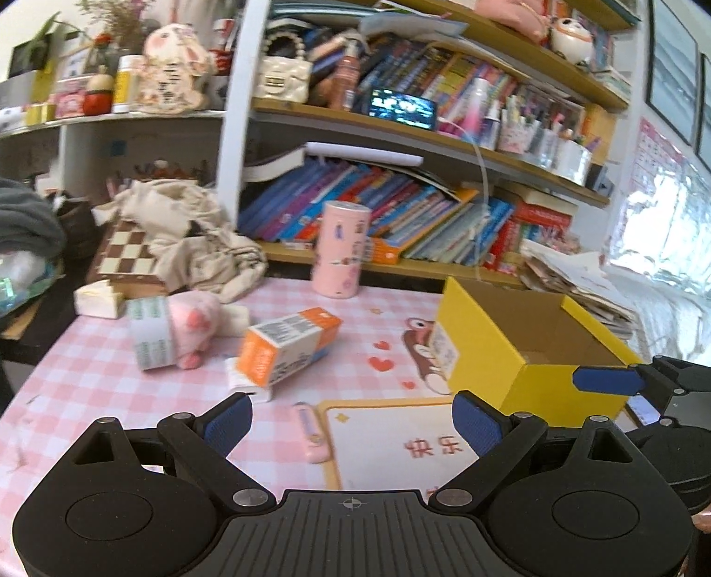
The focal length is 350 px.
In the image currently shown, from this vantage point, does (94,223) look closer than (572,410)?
No

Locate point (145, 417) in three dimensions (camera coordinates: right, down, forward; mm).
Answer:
(-213, 127, 288)

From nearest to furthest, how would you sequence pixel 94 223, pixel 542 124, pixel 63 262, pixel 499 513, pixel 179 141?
pixel 499 513 → pixel 63 262 → pixel 94 223 → pixel 542 124 → pixel 179 141

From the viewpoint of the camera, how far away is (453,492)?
59mm

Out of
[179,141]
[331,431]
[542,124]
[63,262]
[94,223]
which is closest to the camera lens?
[331,431]

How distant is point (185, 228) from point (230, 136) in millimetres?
184

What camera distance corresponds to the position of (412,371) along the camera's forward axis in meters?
0.461

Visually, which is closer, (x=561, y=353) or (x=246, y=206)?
(x=561, y=353)

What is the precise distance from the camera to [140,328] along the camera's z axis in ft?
1.032

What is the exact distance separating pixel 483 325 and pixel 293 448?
0.244 meters

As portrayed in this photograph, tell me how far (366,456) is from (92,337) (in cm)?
39.3

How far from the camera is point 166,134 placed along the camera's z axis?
29.88 inches

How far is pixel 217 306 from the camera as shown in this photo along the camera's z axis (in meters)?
0.408

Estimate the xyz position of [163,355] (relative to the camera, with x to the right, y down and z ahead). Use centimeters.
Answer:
(-21.1, 7.1, 33.5)

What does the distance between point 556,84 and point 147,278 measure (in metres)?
1.031

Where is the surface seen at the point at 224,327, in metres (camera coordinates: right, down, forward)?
(-0.176, 0.050, 0.442)

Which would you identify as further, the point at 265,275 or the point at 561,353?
the point at 265,275

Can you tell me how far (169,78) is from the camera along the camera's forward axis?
476 mm

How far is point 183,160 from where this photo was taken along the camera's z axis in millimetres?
794

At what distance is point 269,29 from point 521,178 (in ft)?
2.281

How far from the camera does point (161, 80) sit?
1.554 ft

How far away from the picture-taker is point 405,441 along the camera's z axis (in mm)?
339

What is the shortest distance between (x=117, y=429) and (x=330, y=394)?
0.327 m
